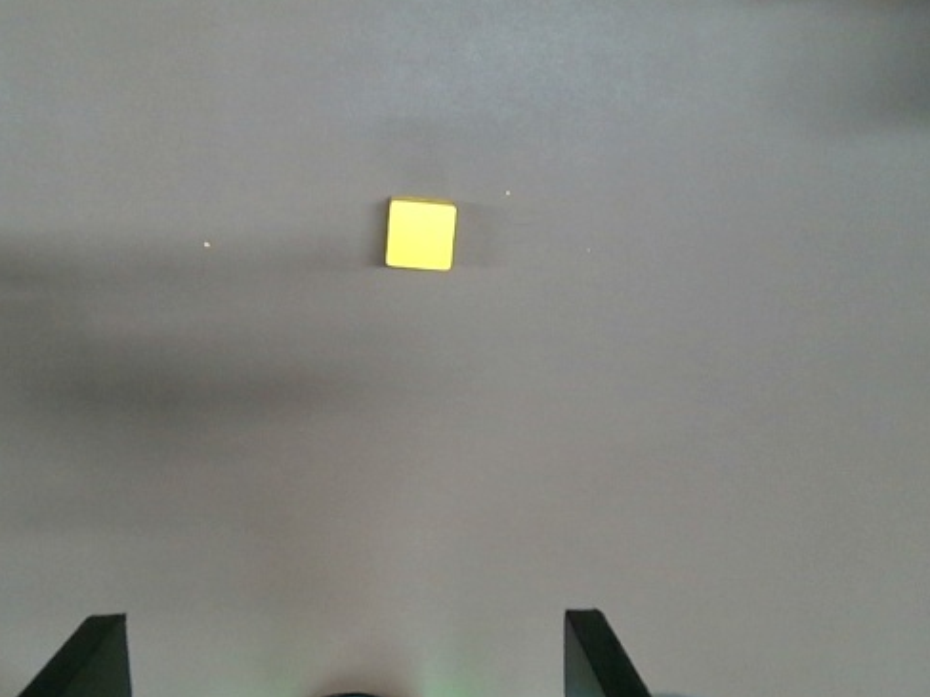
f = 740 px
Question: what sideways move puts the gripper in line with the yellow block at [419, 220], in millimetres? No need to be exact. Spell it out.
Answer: right: thirty-two millimetres

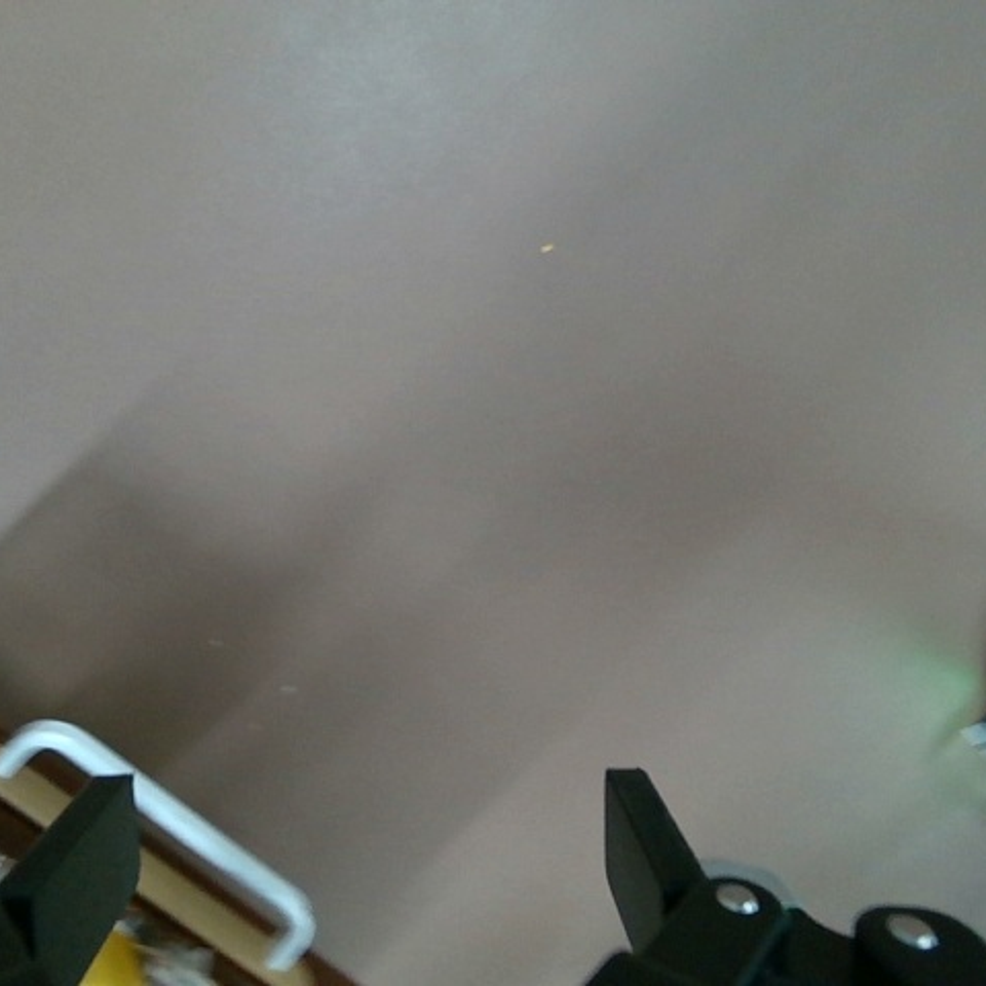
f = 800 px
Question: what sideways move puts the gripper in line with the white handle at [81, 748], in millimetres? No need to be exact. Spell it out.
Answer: left: one hundred thirty-four millimetres

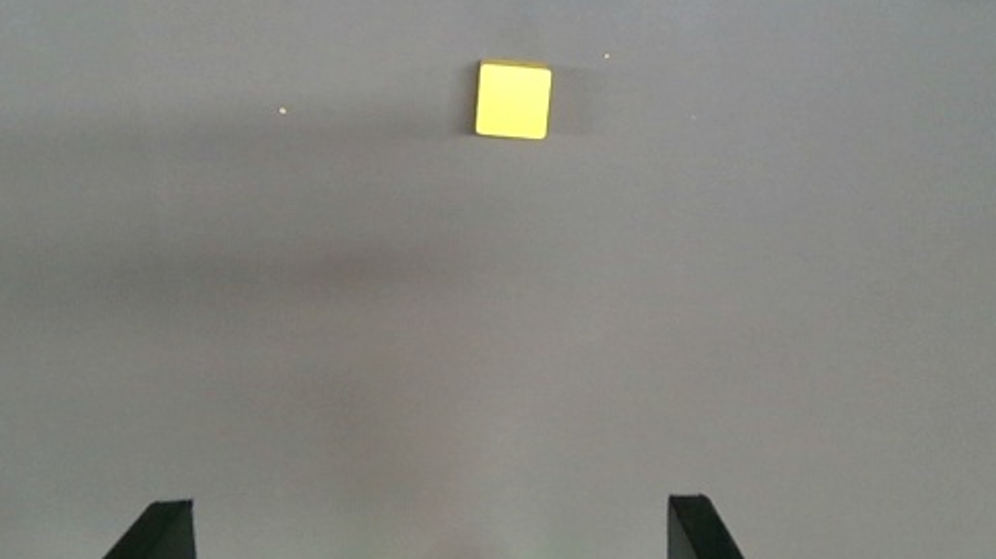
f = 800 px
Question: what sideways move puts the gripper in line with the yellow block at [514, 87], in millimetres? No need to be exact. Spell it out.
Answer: right: thirty-five millimetres

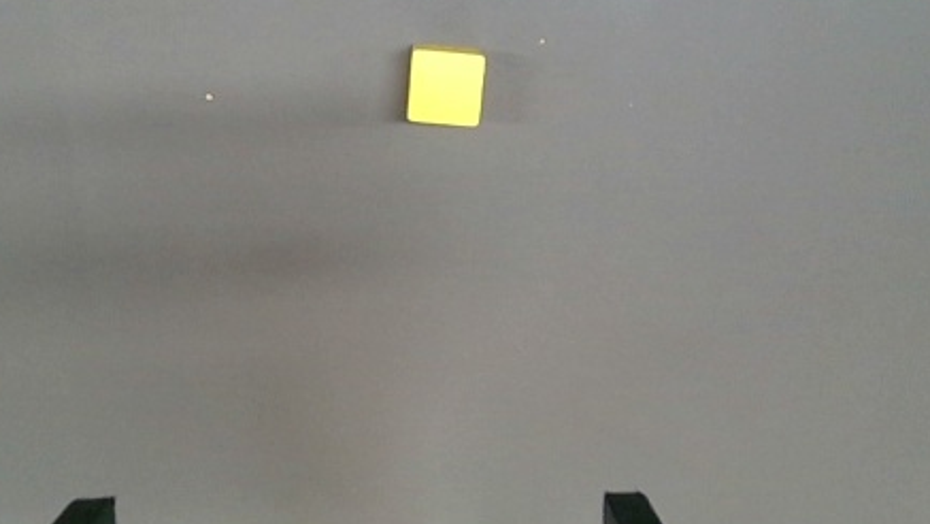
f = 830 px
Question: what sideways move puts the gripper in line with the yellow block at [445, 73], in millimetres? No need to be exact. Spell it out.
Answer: right: thirty-five millimetres

